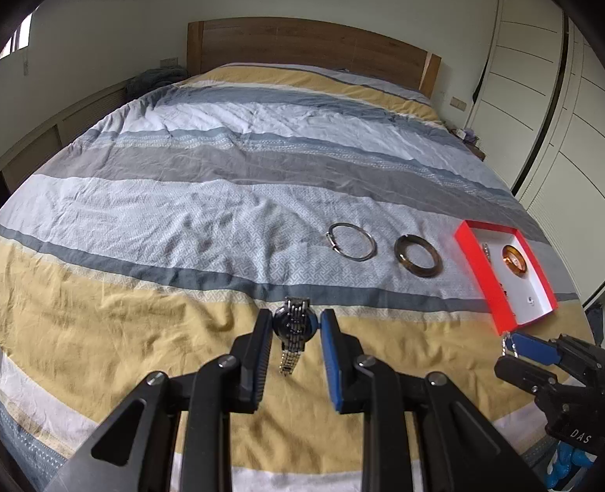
Question: Guess how far point <461, 205> is from the lens.
(a) 30.5cm
(b) 45.3cm
(c) 67.2cm
(d) 99.9cm
Answer: (b) 45.3cm

Question: Is distance camera to point <198, 287> smaller than 9cm?
(a) No
(b) Yes
Answer: (a) No

Question: Point <162, 432> — depth?
(a) 4.6cm
(b) 9.5cm
Answer: (a) 4.6cm

Question: How far from the camera would you say point <376, 323> is?
(a) 7.6cm
(b) 4.3cm
(c) 23.6cm
(d) 13.4cm
Answer: (c) 23.6cm

Question: Is the distance from the camera to point <354, 318> smaller than the distance from the camera to point <403, 138>?
(a) No
(b) Yes
Answer: (b) Yes

Question: Check: point <243, 402> nearer than 3cm to camera?
(a) Yes
(b) No
Answer: (b) No

Question: If I drew a straight line from point <243, 402> to point <376, 323>, how long would it be?
(a) 20.0cm
(b) 12.4cm
Answer: (a) 20.0cm

Question: Tell me how far it is between point <198, 287> and point <354, 318>.
(a) 3.5cm
(b) 16.7cm
(c) 7.7cm
Answer: (b) 16.7cm

